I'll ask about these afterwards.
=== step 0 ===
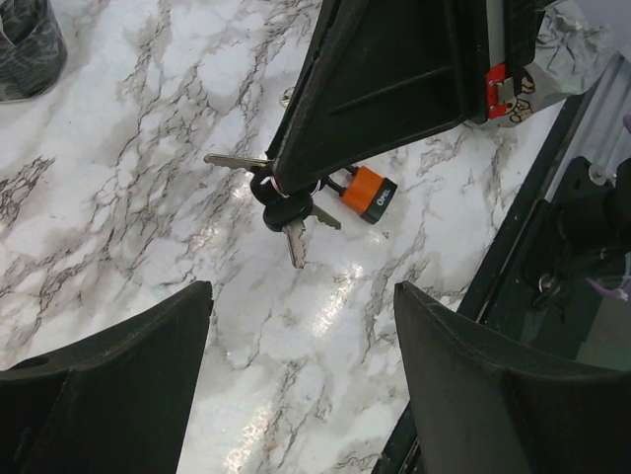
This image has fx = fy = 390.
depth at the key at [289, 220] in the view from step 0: 15.5 cm.
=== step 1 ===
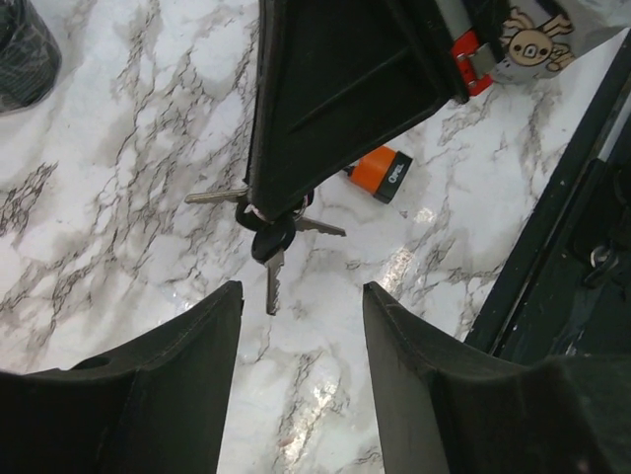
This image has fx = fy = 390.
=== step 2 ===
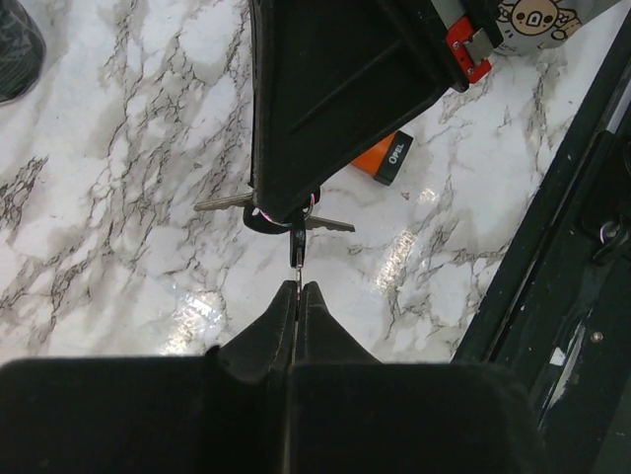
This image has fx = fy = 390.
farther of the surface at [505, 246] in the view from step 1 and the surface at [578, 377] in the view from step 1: The surface at [505, 246] in the view from step 1.
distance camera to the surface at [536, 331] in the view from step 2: 35.2 cm.
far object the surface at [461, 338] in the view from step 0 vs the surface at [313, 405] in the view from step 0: The surface at [313, 405] in the view from step 0.
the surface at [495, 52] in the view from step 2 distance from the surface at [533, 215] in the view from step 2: 16.6 cm.
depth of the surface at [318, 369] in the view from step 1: 32.5 cm.
